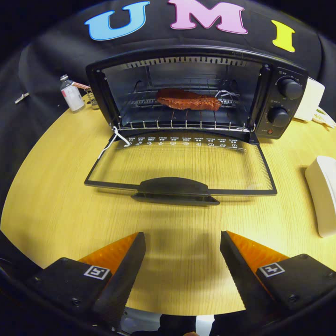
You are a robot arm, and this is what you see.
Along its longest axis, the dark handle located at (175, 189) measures 9.0 centimetres.
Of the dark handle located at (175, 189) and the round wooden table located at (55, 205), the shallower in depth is the dark handle.
